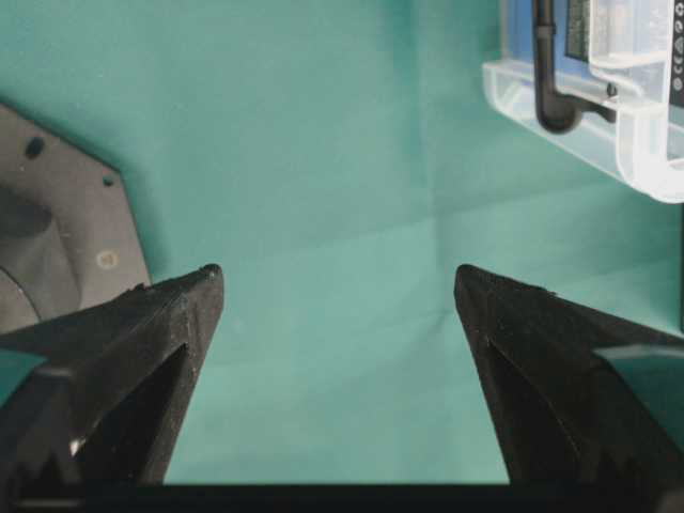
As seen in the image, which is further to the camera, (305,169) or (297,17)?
(305,169)

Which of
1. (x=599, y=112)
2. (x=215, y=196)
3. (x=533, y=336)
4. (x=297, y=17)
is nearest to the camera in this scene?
(x=533, y=336)

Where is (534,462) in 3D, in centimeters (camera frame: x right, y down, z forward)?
(3.7, 3.8, 12.3)

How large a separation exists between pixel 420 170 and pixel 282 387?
0.172m

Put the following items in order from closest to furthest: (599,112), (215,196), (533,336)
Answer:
(533,336)
(599,112)
(215,196)

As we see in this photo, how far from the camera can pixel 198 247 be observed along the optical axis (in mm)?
409

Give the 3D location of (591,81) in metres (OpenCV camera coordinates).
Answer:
(0.114, -0.074, 0.297)

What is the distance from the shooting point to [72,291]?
397mm

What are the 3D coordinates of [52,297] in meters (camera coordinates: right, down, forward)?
(-0.156, 0.026, 0.381)

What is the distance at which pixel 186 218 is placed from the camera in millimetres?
401

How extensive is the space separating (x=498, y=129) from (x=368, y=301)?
137 mm

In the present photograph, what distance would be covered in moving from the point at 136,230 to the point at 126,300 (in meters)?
0.265

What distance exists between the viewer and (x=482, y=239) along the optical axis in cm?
44.6

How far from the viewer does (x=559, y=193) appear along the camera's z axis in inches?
17.51

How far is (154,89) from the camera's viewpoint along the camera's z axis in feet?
1.212

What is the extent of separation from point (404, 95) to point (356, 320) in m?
0.149

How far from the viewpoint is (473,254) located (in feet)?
1.475

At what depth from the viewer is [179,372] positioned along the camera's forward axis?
141 millimetres

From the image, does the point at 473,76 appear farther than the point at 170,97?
Yes

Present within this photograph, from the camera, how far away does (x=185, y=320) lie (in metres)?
0.140

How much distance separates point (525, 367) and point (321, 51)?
295 millimetres

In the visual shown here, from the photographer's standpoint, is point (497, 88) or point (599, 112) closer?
point (599, 112)

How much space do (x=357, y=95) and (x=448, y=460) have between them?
0.941 feet
